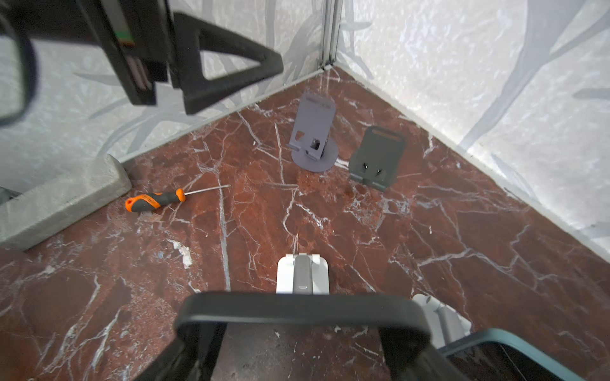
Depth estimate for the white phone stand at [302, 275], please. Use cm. 23.7 cm.
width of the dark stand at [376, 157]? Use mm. 63 mm.
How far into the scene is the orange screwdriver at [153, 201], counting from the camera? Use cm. 32.3 cm.
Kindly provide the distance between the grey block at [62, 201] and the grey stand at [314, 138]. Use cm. 37.6 cm.
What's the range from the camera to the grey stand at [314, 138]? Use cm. 33.6 cm.
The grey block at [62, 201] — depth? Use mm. 308 mm.
